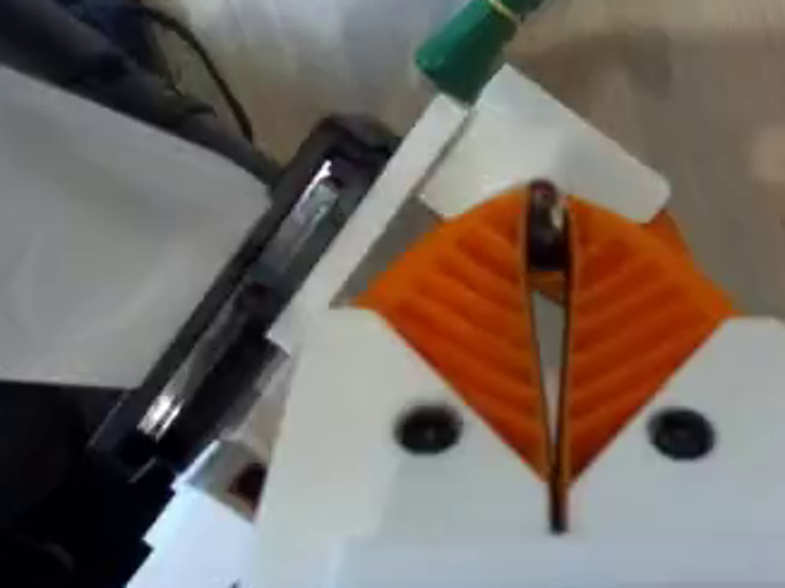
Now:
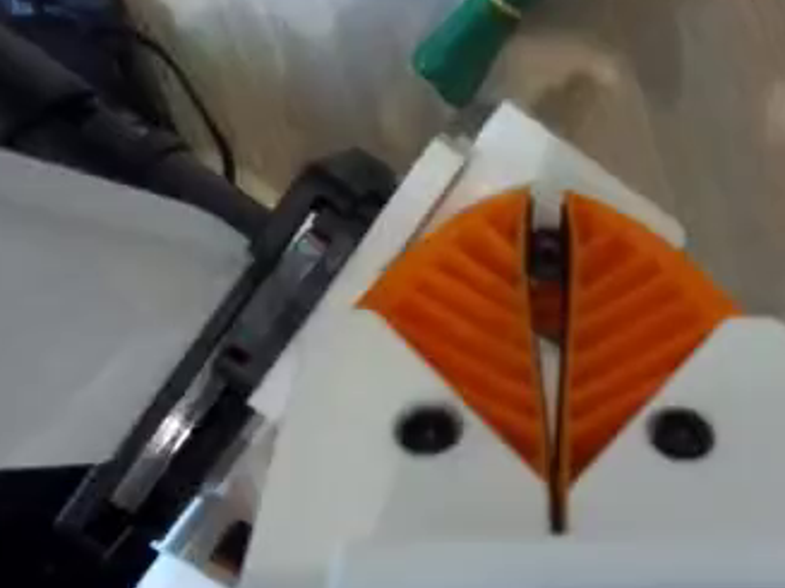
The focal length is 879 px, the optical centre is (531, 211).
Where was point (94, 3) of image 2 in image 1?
[114, 2]
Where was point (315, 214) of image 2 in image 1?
[329, 163]
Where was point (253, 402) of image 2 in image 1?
[271, 335]
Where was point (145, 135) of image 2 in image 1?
[174, 96]
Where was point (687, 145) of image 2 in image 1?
[673, 144]
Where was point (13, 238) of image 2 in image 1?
[73, 157]
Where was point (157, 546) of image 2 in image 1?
[177, 482]
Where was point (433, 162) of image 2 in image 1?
[442, 113]
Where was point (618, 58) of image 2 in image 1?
[608, 61]
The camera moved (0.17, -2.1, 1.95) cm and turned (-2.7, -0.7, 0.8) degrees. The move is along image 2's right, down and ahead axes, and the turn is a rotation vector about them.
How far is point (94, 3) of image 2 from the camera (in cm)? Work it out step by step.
Match in image 1: (114, 2)
Lens distortion: small
Corrected for the turn = (114, 2) rotated by (2.7, 0.7, -0.8) degrees = (119, -35)
Parallax in y = -35 − 3 = -38 px
Pixels from centre = -35 − 211 = -246 px
Depth = (focal length × move down − pixels from centre × move ahead) / parallax = (879 × (-2.1) − (-246) × 1.95) / (-38) = (-1845.9 − (-479.7)) / (-38) = -1366.2 / (-38) = 36.0 cm
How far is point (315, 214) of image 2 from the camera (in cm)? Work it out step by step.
Match in image 1: (329, 163)
Lens distortion: small
Corrected for the turn = (329, 163) rotated by (2.7, 0.7, -0.8) degrees = (339, 124)
Parallax in y = 124 − 214 = -90 px
Pixels from centre = 124 − 211 = -87 px
Depth = (focal length × move down − pixels from centre × move ahead) / parallax = (879 × (-2.1) − (-87) × 1.95) / (-90) = (-1845.9 − (-169.65)) / (-90) = -1676.25 / (-90) = 18.6 cm
